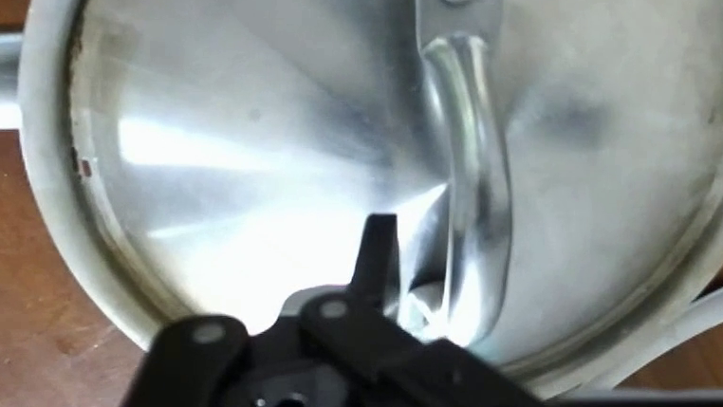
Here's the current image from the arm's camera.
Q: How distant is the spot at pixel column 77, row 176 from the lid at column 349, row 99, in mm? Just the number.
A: 64
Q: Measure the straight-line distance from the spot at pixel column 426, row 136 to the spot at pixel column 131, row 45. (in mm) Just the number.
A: 71
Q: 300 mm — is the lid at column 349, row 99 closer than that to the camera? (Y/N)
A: Y
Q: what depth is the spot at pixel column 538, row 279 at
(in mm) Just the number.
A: 185
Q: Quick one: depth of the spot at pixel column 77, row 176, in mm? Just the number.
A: 170
